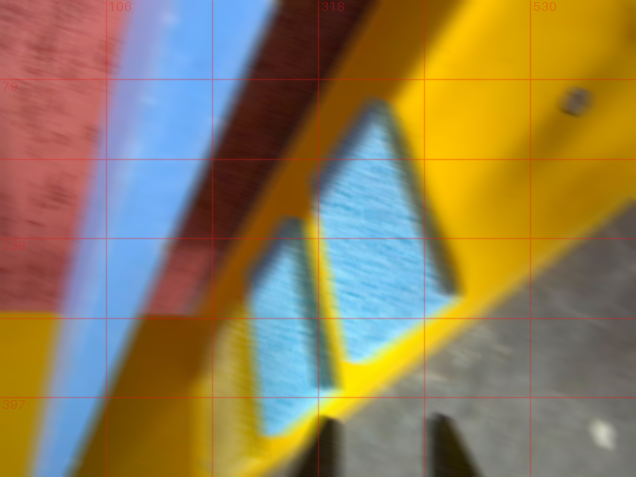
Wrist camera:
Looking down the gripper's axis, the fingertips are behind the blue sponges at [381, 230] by 11 centimeters.
